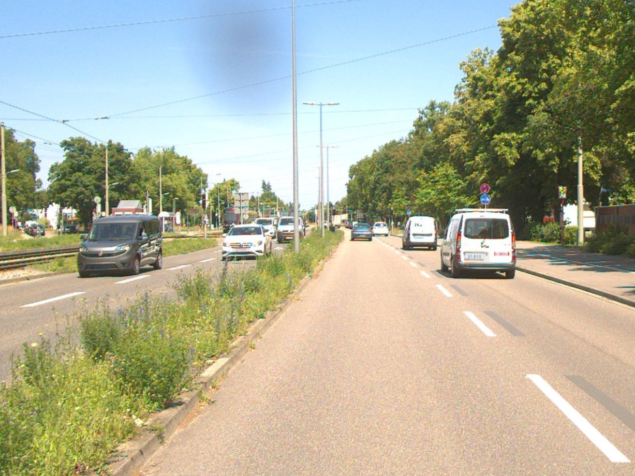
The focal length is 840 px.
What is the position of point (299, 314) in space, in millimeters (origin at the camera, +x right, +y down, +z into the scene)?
(-288, 1207, 13975)

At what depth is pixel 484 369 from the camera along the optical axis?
880cm

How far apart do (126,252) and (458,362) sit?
19367 millimetres

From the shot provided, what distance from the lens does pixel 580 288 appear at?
18.5 meters

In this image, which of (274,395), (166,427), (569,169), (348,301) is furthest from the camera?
(569,169)

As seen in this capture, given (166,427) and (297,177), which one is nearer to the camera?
(166,427)

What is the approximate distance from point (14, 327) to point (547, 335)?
26.9ft

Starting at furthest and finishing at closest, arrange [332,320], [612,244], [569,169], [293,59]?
[569,169] → [612,244] → [293,59] → [332,320]

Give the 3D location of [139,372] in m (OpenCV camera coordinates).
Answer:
(-1.34, 0.97, 6.50)

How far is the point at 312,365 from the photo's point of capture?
9084 millimetres

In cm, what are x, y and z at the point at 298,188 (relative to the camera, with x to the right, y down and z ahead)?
(-59, -155, 2749)

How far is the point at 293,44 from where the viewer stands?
27318mm

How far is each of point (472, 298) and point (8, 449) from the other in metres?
13.0

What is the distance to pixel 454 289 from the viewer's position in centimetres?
1861

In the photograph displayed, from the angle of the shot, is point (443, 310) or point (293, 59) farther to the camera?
point (293, 59)

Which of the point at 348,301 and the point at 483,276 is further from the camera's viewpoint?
the point at 483,276

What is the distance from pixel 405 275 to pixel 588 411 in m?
16.9

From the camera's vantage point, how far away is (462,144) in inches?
3081

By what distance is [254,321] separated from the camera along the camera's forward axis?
11997 millimetres

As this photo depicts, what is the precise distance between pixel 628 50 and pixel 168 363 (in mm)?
27430

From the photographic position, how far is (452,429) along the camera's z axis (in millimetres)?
6268

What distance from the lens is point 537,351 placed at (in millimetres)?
9858

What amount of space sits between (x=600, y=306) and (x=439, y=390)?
823 centimetres
